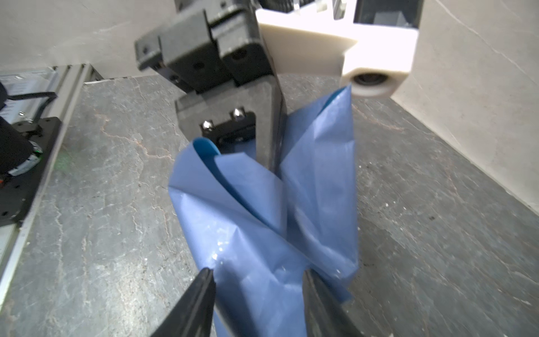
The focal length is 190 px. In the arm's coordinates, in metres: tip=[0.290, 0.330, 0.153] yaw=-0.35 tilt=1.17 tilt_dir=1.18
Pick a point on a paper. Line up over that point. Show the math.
Paper: at (262, 233)
Spot straight below the gripper: (260, 276)
Error right in the image ≈ -0.001 m
Error up in the image ≈ 0.012 m
Image right, in the arm's axes = (cos(yaw), sin(yaw)) = (cos(-0.35), sin(-0.35)) = (0.939, -0.343)
Image up, in the arm's axes = (-sin(yaw), cos(yaw)) = (0.343, 0.939)
Move = error right × image right + error up × image up = -0.001 × (0.939, -0.343) + 0.012 × (0.343, 0.939) = (0.003, 0.012) m
Goal = tip + move = (0.290, 0.330) + (0.003, 0.012) = (0.293, 0.342) m
Distance to move = √(0.003² + 0.012²) = 0.012 m
Already lined up (within 0.02 m)? 0.012 < 0.02, so yes
